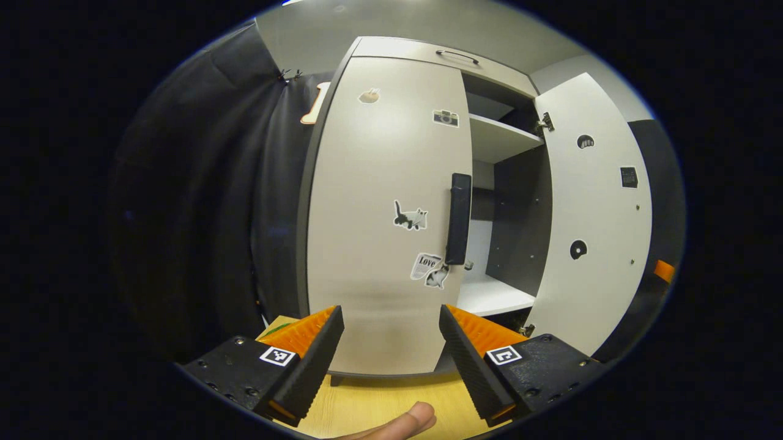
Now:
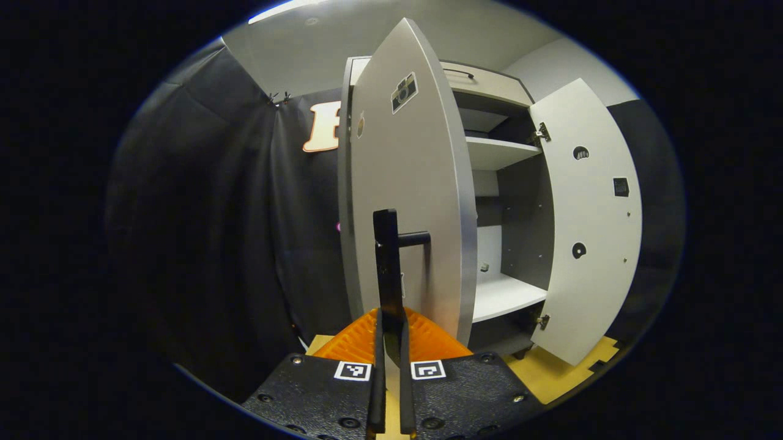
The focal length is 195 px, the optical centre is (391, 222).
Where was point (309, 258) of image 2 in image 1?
[284, 231]
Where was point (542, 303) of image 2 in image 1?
[528, 310]
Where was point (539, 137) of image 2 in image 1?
[542, 126]
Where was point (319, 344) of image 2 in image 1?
[275, 327]
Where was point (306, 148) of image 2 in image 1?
[303, 120]
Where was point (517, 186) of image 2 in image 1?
[513, 181]
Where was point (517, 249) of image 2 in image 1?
[507, 248]
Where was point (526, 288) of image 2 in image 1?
[512, 292]
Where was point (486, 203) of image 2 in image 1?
[480, 196]
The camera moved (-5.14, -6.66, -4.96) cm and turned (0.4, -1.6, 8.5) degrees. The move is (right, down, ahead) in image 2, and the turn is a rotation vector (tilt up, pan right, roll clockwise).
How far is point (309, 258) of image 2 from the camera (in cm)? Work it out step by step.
Match in image 1: (284, 231)
Lens distortion: too large to triangulate
Depth ≈ 76.9 cm
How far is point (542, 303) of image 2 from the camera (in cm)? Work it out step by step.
Match in image 1: (528, 310)
Lens distortion: too large to triangulate
Depth ≈ 40.0 cm
